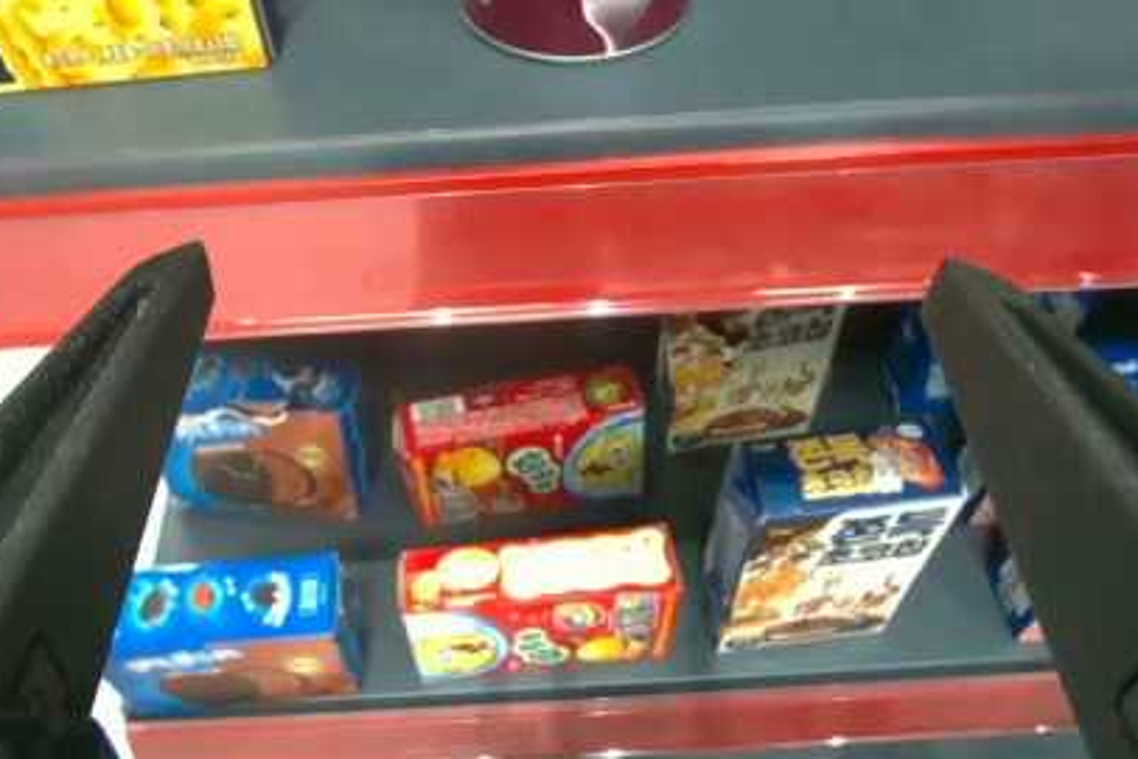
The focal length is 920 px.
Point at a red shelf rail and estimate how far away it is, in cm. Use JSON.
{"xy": [786, 225], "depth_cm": 22.9}
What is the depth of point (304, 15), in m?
0.269
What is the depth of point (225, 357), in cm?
57.2
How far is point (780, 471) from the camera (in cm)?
44.4
